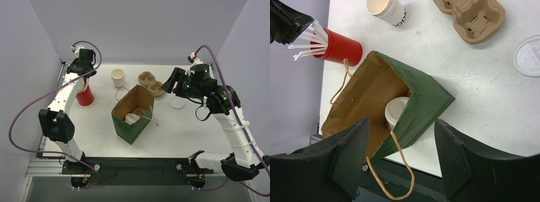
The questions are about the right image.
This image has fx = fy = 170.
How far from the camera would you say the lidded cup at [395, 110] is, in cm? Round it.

44 centimeters.

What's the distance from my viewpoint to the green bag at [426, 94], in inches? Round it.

12 inches.

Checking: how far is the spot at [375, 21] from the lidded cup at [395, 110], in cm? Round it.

39 centimeters.

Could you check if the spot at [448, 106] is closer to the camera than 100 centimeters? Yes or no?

Yes.

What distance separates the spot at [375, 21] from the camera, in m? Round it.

0.63 meters.

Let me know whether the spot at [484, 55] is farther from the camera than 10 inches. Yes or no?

Yes.

